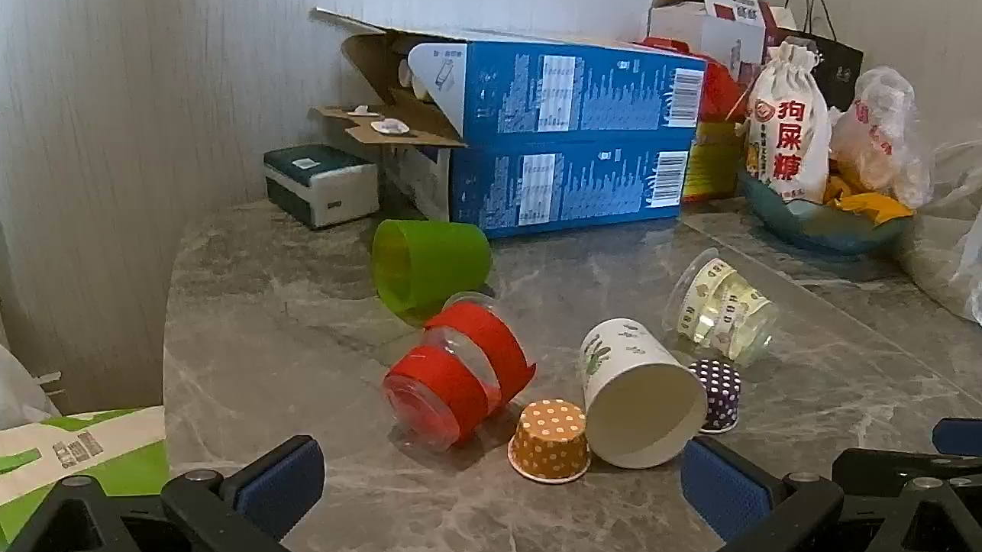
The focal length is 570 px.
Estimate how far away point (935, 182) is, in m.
0.571
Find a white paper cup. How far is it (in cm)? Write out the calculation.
Position in the image: (647, 405)
Edges: (588, 440), (671, 354)
Apparent size = √((671 - 588)² + (440 - 354)²) = 120 px
Physical size ≈ 6.6 cm
Depth = focal length · physical size / apparent size = 570 · 6.6 / 120 = 31.4 cm
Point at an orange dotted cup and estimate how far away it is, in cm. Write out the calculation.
Position in the image: (549, 450)
Edges: (549, 399), (549, 482)
Apparent size = 482 - 399 = 83 px
Physical size ≈ 4.8 cm
Depth = focal length · physical size / apparent size = 570 · 4.8 / 83 = 33.0 cm
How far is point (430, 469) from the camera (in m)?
0.320
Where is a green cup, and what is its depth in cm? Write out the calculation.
Position in the image: (426, 263)
Edges: (373, 269), (489, 269)
Apparent size = 489 - 373 = 116 px
Physical size ≈ 9.8 cm
Depth = focal length · physical size / apparent size = 570 · 9.8 / 116 = 48.2 cm
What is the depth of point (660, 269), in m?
0.566
